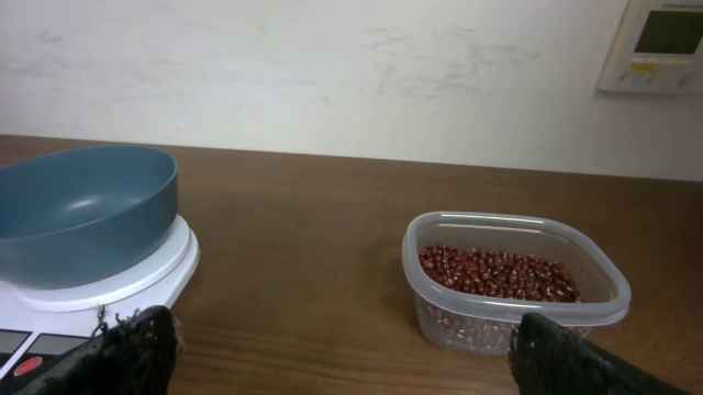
Ignoring sideways offset, the bowl at (89, 196) is ahead of the fingertips along the gripper's pointing direction by 26.2cm.
The gap between the jaw tips and the scale at (47, 316) is about 30.2cm.
For the fingers to line up with the bowl at (89, 196), the hand should shift 27.2cm left.
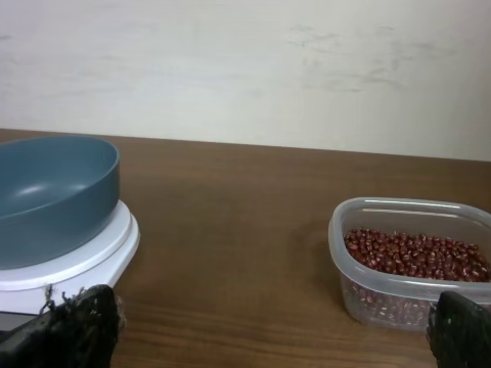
Ignoring sideways offset, the bowl at (37, 185) is ahead of the fingertips along the gripper's pointing direction by 26.1cm.
For the fingers to line up with the bowl at (37, 185), the hand should shift 27.3cm left.
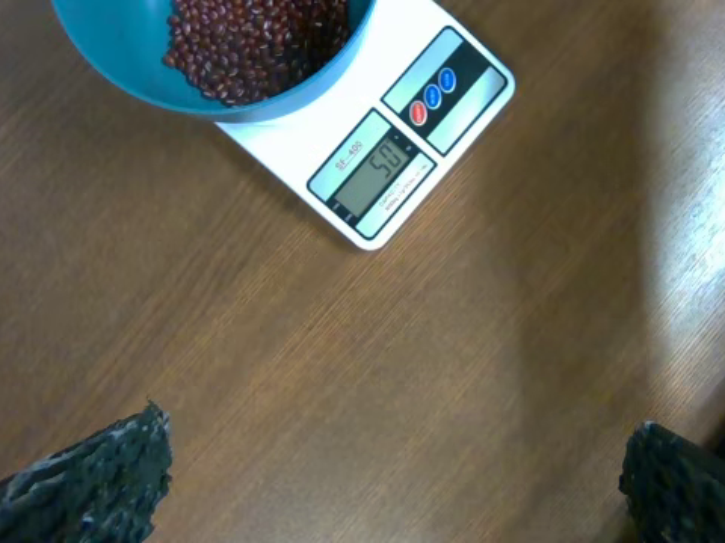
Ignoring sideways offset, the scale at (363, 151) is ahead of the fingertips along the gripper's pointing direction by 24.7cm.
For the fingers to line up with the bowl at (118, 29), the hand should shift 15.8cm left.
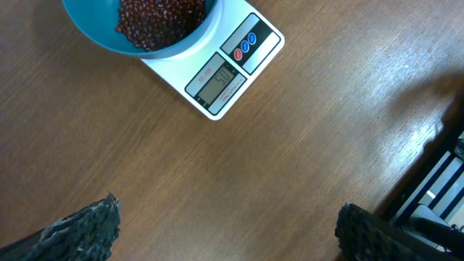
Ignoring sideways offset, the scale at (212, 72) is ahead of the fingertips along the gripper's pointing direction by 24.7cm.
For the fingers to line up with the scale, the hand should shift 2.8cm left.
